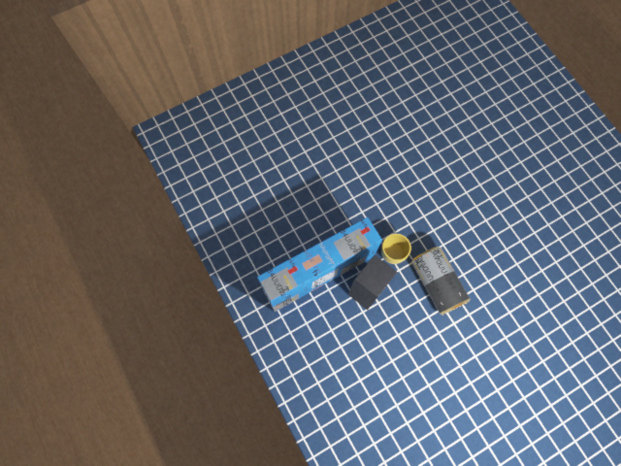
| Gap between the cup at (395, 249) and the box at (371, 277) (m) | 0.04 |
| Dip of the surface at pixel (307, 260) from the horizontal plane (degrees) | 0 |
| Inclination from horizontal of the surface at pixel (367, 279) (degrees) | 0 |
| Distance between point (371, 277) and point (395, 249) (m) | 0.18 |
